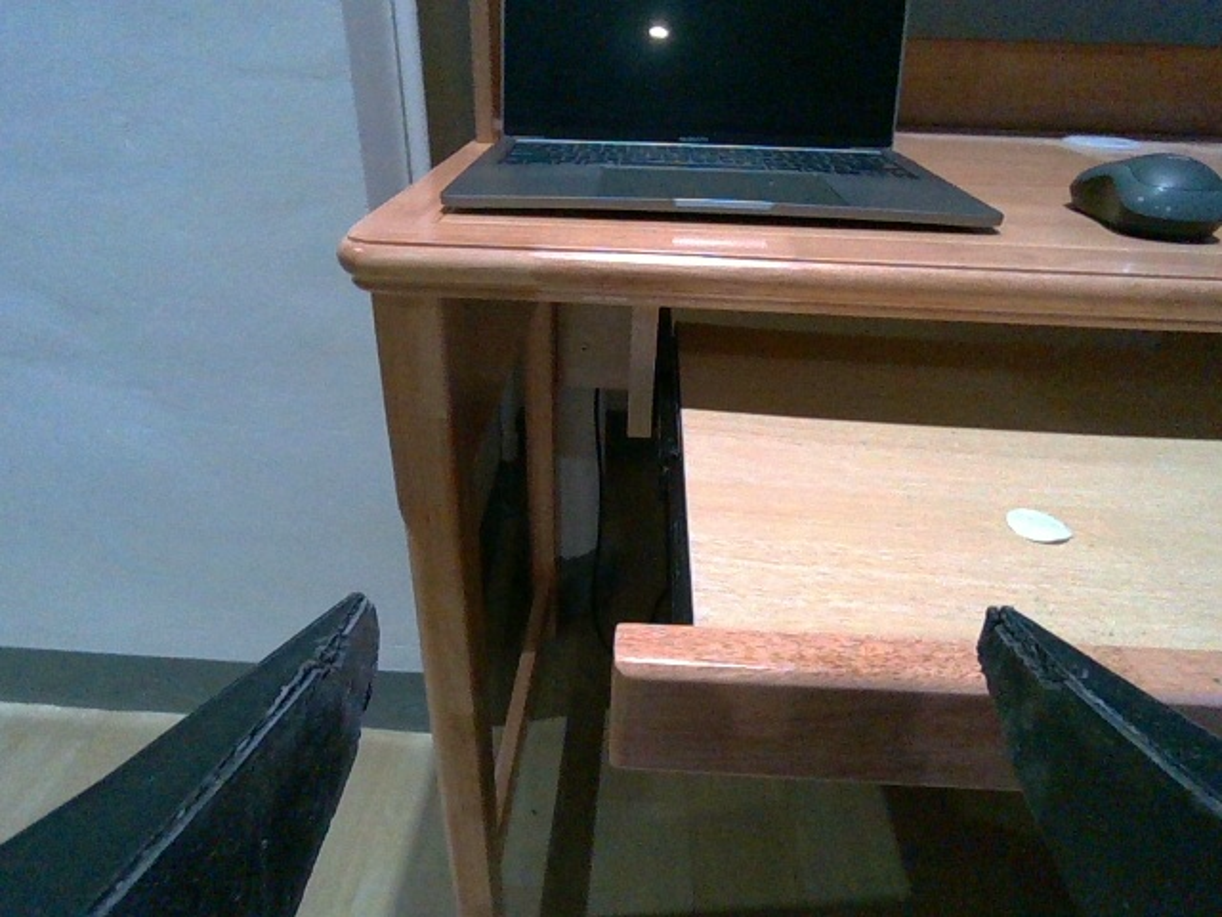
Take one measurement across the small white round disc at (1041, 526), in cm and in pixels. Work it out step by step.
True size: about 2.5 cm
Opposite edges: (1009, 526), (1068, 526)
Size in the image = 1068 - 1009 = 59 px
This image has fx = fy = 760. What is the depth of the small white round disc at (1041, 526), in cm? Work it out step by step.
Distance from the camera = focal length * true size / size in the image = 760 * 2.5 / 59 = 32.2 cm
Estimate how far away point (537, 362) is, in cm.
83.6
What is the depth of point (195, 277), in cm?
65.8
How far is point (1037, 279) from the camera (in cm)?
34.3
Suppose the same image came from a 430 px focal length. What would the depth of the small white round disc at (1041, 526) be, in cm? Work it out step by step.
Distance from the camera = focal length * true size / size in the image = 430 * 2.5 / 59 = 18.2 cm
